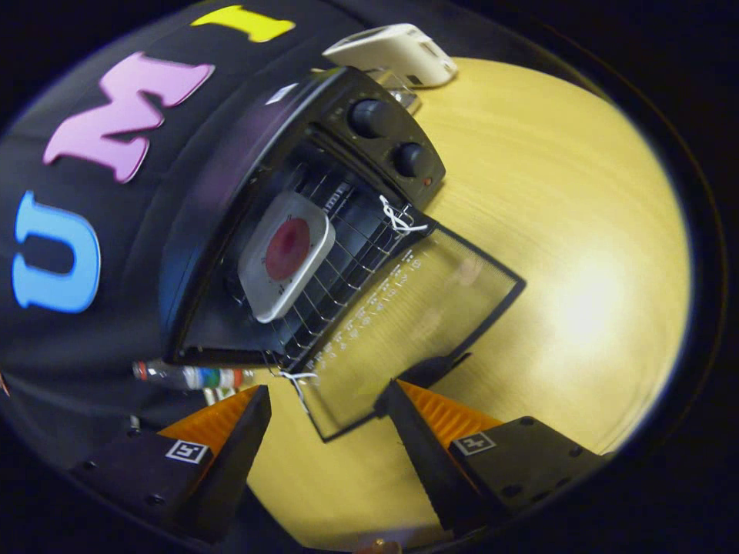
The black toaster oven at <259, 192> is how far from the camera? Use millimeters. 146 millimeters
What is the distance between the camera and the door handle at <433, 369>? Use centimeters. 22.6 centimeters
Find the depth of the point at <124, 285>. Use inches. 15.1 inches
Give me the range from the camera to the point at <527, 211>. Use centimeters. 21.9 centimeters
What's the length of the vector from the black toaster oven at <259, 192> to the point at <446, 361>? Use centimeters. 23.2 centimeters
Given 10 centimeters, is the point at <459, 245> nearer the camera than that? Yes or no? no
